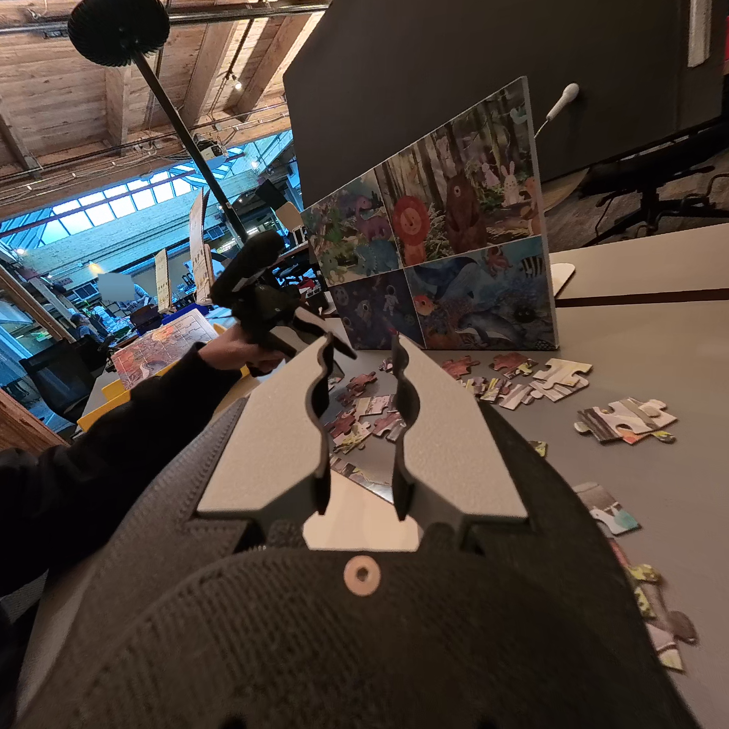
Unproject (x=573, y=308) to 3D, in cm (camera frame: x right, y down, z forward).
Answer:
(23.4, -6.3, 34.3)

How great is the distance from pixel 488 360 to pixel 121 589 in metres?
0.334

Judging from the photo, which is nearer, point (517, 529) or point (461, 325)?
point (517, 529)

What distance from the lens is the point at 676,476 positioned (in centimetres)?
16.9

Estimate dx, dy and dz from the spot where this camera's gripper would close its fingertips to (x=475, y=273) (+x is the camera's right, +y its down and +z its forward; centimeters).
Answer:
(11.3, -7.8, 15.8)

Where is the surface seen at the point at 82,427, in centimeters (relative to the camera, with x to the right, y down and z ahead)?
(-47.0, 10.5, 50.9)

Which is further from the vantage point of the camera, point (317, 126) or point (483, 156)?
point (317, 126)

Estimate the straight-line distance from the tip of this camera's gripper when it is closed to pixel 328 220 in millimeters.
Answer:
313

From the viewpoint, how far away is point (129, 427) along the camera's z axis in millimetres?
366

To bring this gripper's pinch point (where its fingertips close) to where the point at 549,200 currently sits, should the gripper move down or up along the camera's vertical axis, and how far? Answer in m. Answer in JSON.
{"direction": "up", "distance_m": 0.131}

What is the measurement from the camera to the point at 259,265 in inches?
13.10

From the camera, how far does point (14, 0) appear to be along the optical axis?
245.3 cm

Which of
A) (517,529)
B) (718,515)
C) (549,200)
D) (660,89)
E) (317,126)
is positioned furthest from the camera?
(317,126)

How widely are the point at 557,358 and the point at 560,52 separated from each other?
24.2 centimetres

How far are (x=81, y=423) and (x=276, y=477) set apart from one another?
629 mm

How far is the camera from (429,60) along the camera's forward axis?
0.994ft

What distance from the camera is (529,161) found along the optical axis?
23.6 cm

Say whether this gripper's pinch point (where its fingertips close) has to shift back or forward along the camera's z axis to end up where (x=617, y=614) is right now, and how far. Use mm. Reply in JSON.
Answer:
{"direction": "back", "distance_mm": 104}

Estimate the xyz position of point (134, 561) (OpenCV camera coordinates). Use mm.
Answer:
(-41, 35, 55)

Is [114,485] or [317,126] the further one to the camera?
[317,126]

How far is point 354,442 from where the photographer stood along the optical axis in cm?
31.1

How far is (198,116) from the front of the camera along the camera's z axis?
487.6cm

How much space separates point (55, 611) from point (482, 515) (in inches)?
17.90

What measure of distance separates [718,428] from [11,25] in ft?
14.930

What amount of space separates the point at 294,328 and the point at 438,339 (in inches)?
7.29

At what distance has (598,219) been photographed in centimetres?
231.0

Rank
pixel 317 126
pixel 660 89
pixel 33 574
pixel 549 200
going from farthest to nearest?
pixel 317 126 → pixel 33 574 → pixel 549 200 → pixel 660 89
